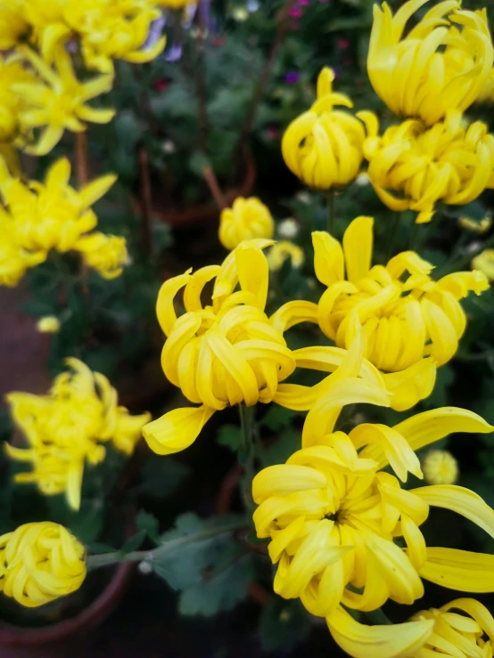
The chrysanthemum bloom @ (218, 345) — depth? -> The camera is 0.360 m from the chrysanthemum bloom @ (218, 345).
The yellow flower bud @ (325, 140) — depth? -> The camera is 0.461 m from the yellow flower bud @ (325, 140).
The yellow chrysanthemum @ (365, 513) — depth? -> The camera is 0.366 m from the yellow chrysanthemum @ (365, 513).
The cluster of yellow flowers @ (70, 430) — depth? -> The camera is 0.554 m from the cluster of yellow flowers @ (70, 430).
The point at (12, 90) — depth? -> The camera is 0.569 m from the point at (12, 90).
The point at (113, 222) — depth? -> The camera is 0.805 m from the point at (113, 222).
